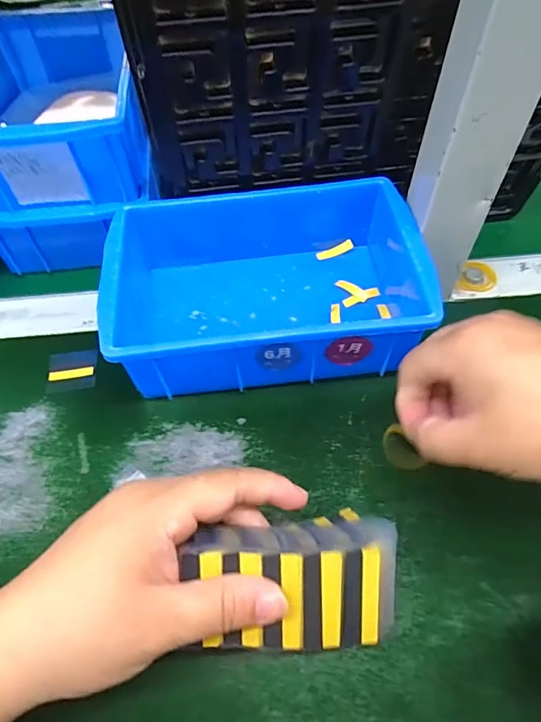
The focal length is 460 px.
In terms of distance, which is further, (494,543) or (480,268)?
(480,268)

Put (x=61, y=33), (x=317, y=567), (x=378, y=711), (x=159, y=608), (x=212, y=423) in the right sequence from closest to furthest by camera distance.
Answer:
1. (x=159, y=608)
2. (x=317, y=567)
3. (x=378, y=711)
4. (x=212, y=423)
5. (x=61, y=33)

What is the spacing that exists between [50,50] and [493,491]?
503 millimetres

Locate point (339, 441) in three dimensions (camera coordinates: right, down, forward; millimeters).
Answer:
(43, 51, 292)

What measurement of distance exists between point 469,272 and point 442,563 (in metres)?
0.215

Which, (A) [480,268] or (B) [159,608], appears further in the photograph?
(A) [480,268]

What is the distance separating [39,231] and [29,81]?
15.7 cm

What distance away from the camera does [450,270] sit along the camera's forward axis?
32.9 centimetres

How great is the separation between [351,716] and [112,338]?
0.222 m

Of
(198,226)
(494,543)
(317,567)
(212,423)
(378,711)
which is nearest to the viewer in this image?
(317,567)

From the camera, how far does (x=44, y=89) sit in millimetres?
435

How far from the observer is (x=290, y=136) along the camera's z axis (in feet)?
1.019

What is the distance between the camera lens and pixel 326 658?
22.6 centimetres

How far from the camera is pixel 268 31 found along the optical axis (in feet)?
0.820

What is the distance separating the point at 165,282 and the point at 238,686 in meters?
0.268

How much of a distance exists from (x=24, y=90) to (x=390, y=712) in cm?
53.9

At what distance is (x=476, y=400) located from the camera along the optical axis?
0.662 ft

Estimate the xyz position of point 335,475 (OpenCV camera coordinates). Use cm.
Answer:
(3.9, 6.9, 27.8)

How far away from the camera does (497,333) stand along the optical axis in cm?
20.1

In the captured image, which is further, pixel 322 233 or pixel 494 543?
pixel 322 233

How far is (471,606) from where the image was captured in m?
0.235

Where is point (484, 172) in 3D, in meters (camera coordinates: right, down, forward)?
(0.124, -0.109, 0.269)

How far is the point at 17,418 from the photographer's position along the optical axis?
1.004 ft
